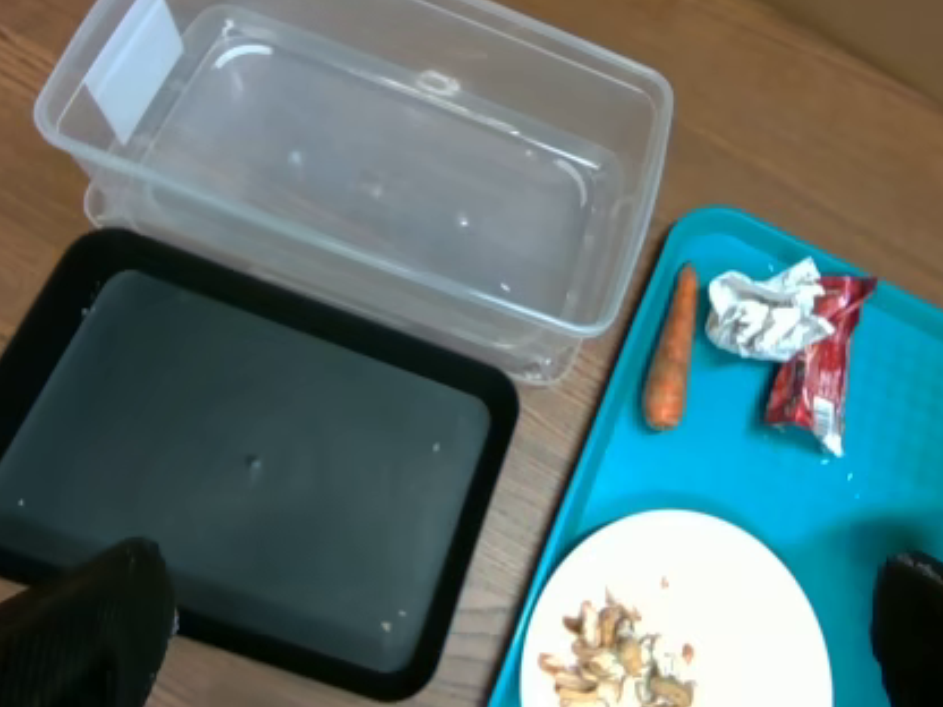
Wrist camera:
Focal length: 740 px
- Would a gripper entering from the left border of the photo reach the carrot sooner than one entering from the right border?
A: yes
B: no
- B
- To set a cup down as far from the carrot as possible, which side of the image should it go on, left or right?
A: left
B: right
- A
- If the image were cropped to keep only x < width / 2, would the part of the plate at (676, 563) be cut out?
A: no
B: yes
- B
- What sign is the black tray at (209, 418)'s horizontal offset from centre if leftward counts as positive, positive or negative?
A: positive
B: negative
- A
